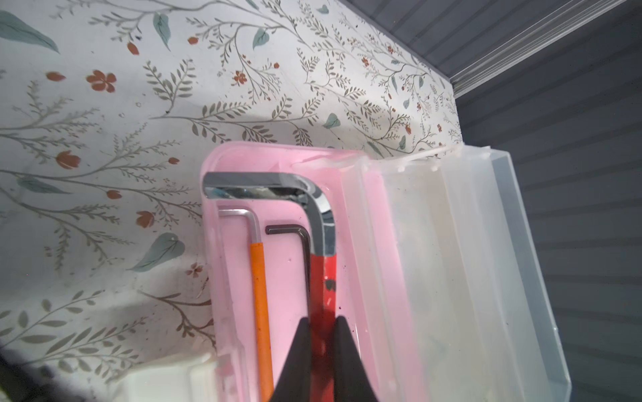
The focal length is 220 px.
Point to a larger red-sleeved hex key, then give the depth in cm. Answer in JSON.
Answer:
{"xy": [323, 278], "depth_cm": 8.6}

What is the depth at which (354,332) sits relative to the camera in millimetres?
246

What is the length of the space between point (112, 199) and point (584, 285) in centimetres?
67.8

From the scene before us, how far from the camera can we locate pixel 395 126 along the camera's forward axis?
374 millimetres

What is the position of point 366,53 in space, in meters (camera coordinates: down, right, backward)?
(-0.226, 0.075, -0.369)

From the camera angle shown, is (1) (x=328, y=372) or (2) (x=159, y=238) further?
(2) (x=159, y=238)

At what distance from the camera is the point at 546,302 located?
0.23 meters

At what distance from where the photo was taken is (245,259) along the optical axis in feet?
0.64

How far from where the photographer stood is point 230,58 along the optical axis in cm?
22.8

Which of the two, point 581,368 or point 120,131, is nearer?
point 120,131

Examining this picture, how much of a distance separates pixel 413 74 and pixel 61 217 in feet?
1.72

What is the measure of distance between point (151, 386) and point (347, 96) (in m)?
0.33

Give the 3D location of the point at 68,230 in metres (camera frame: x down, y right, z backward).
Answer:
(0.017, -0.160, -0.142)

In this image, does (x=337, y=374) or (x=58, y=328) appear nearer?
(x=337, y=374)

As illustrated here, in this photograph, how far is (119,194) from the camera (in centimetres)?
15.9

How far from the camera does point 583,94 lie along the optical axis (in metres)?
0.42

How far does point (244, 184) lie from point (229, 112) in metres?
0.16

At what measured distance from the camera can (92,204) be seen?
0.493ft

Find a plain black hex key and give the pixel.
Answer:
(305,244)
